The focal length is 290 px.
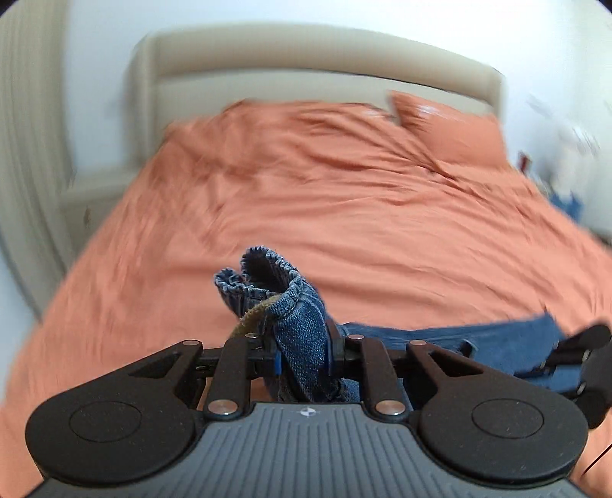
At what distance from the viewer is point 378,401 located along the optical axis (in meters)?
0.062

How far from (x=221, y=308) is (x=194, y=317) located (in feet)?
0.137

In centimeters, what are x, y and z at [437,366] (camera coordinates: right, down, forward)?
(3.9, 3.4, 7.5)

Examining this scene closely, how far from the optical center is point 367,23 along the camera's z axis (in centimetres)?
104.5

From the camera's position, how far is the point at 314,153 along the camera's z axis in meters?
0.897

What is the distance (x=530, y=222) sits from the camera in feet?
2.393

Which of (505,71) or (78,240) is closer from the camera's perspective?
(78,240)

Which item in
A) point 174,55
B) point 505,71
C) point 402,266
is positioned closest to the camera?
point 402,266

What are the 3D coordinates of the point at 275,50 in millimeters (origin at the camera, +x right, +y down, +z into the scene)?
(-142, -892, 1016)

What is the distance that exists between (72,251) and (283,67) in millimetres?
1303

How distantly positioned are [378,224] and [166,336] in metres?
0.507

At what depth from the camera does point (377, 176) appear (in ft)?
2.897

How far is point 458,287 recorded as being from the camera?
0.481 meters

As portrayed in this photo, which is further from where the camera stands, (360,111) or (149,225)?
(360,111)

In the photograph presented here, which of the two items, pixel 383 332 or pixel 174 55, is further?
pixel 174 55

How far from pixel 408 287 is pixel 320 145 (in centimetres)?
62.9

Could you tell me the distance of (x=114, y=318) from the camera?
1.169ft

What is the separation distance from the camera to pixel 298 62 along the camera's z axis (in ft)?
3.489

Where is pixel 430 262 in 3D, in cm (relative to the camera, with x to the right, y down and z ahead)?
(24.9, 1.7, 54.0)

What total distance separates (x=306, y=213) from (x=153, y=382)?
2.027 ft

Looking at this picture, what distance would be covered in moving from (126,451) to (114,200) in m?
1.282

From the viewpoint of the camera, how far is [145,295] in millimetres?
402

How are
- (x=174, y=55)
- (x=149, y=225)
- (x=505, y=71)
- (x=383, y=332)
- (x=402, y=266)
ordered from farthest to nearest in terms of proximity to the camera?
1. (x=505, y=71)
2. (x=174, y=55)
3. (x=149, y=225)
4. (x=402, y=266)
5. (x=383, y=332)
